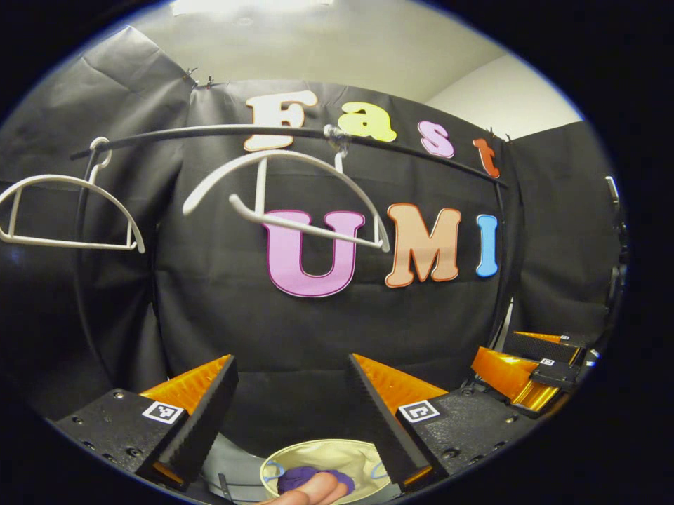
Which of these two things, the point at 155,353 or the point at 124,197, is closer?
the point at 124,197

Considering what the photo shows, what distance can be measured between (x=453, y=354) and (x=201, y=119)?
53.42 inches

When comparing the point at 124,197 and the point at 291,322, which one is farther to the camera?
the point at 291,322

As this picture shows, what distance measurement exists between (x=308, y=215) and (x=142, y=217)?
47.3 centimetres

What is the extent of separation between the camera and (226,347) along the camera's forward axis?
55.4cm

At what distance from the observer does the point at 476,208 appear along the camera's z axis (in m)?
0.76

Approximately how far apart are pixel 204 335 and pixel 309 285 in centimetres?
36.2

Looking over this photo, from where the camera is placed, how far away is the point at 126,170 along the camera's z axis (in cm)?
33.2

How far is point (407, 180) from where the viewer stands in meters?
0.74

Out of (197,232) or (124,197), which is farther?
(197,232)

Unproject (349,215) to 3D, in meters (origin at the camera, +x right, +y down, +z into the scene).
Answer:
(0.039, -0.126, 0.670)

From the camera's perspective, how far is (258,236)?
60.2 cm

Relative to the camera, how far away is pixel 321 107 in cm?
68.8

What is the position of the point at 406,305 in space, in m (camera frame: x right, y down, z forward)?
(0.246, 0.201, 0.728)

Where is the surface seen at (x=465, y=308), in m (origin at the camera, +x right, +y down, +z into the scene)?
(0.493, 0.225, 0.718)

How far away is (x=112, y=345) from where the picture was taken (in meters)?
0.28

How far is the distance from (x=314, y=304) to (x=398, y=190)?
0.50 m

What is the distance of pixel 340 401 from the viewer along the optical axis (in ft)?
2.17

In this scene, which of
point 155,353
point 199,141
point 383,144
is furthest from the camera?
point 199,141

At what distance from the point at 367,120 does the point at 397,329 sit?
0.87m

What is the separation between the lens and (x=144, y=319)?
0.43m

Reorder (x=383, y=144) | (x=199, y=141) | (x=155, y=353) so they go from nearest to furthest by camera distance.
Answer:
(x=383, y=144), (x=155, y=353), (x=199, y=141)

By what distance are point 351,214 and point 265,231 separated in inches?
10.33
